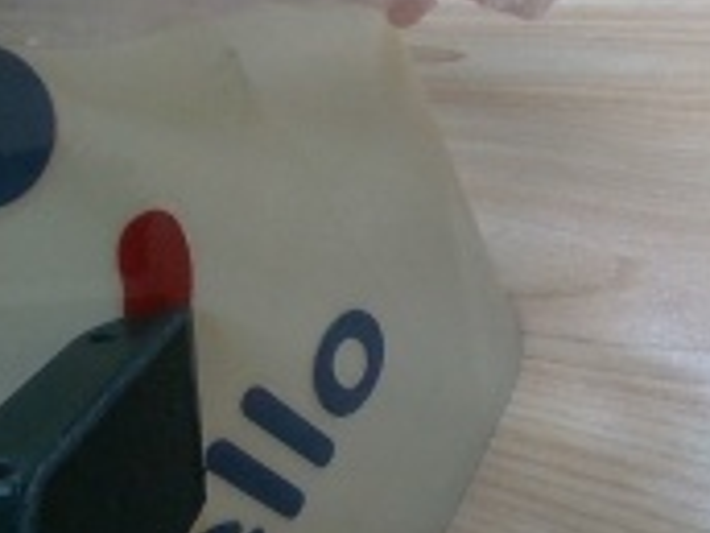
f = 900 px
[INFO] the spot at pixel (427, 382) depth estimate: 6 inches
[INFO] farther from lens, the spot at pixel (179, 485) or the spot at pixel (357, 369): the spot at pixel (357, 369)
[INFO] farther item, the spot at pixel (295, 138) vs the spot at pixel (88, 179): the spot at pixel (295, 138)
